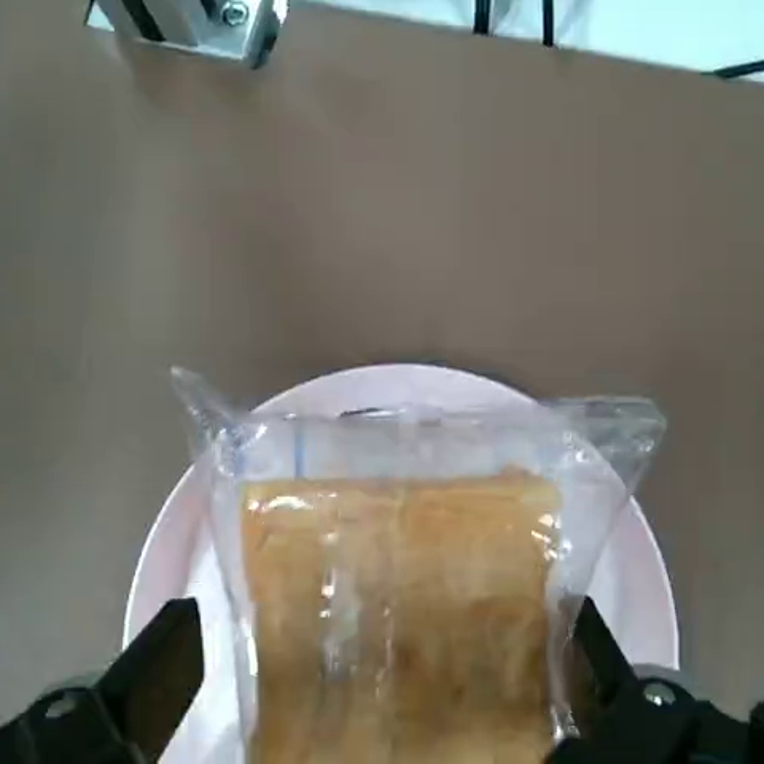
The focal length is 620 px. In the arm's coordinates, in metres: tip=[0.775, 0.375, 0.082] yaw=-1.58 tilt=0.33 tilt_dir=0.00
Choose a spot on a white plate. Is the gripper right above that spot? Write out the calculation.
White plate: at (171, 540)
Spot straight below the gripper: (385, 600)
Error right in the image ~ -0.080 m
Error up in the image ~ 0.013 m
Image right, in the arm's axes = (cos(yaw), sin(yaw)) = (cos(-1.58), sin(-1.58)) = (-0.009, -1.000)
Image up, in the arm's axes = (-sin(yaw), cos(yaw)) = (1.000, -0.009)
Move = error right * image right + error up * image up = -0.080 * (-0.009, -1.000) + 0.013 * (1.000, -0.009) = (0.014, 0.080) m
New position = tip + move = (0.775, 0.375) + (0.014, 0.080) = (0.789, 0.455) m
Length of the move = sqrt(0.014**2 + 0.080**2) = 0.081 m
Lined up (within 0.02 m)? 0.081 >= 0.02, so no
